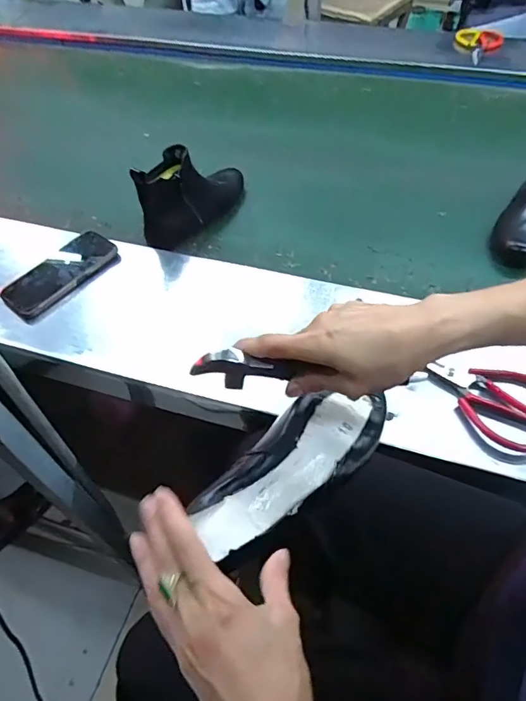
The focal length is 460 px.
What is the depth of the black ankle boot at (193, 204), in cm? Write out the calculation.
Endpoints: (144, 236), (243, 176)
True size ≈ 18.9 cm
Apparent size = √((243 − 144)² + (236 − 176)²) = 116 px
Distance from the camera = focal length × true size ÷ apparent size = 460 × 18.9 ÷ 116 = 74.9 cm
